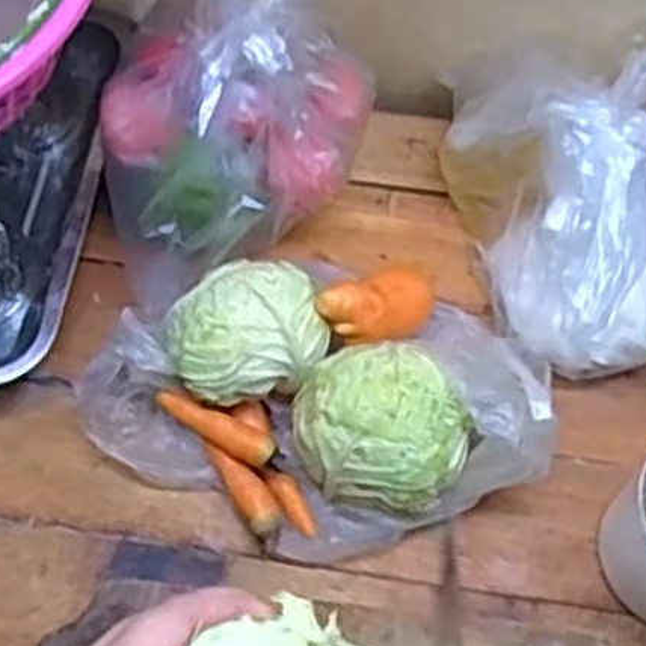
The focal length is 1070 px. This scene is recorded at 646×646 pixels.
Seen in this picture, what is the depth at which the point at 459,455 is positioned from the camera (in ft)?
1.922

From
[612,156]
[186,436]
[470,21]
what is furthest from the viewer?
[470,21]

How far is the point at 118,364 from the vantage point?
0.614 metres

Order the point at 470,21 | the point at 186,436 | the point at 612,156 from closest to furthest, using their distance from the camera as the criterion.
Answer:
the point at 612,156 < the point at 186,436 < the point at 470,21

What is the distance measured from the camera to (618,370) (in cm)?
63.7

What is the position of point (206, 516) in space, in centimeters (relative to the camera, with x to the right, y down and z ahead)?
(-6.6, 11.0, 61.3)

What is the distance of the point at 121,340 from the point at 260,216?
0.107 metres

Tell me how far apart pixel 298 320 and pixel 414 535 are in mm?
136

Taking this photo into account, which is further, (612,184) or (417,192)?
(417,192)

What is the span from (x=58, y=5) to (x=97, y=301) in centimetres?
22.2

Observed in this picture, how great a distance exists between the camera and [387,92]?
75.7cm

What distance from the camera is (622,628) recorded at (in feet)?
1.931

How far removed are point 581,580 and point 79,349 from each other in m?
0.324

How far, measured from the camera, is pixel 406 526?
0.605 metres

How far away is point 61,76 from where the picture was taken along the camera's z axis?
2.343ft

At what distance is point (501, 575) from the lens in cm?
60.8

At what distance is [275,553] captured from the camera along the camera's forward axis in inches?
23.53

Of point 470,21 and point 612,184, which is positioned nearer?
point 612,184

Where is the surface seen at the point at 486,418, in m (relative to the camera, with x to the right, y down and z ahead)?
(0.086, 0.050, 0.571)

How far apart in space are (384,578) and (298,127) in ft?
0.848

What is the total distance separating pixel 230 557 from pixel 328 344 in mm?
131

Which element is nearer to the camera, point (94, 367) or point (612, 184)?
point (612, 184)

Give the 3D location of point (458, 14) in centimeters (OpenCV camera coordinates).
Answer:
(8.7, -19.8, 68.3)
